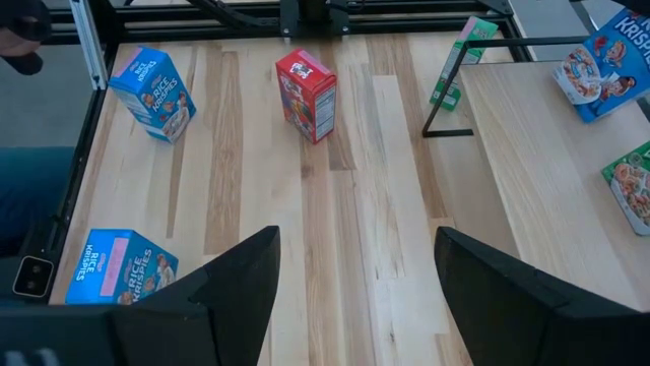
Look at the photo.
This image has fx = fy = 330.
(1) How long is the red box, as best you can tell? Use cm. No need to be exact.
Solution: 13 centimeters
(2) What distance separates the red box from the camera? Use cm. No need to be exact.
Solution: 42 centimeters
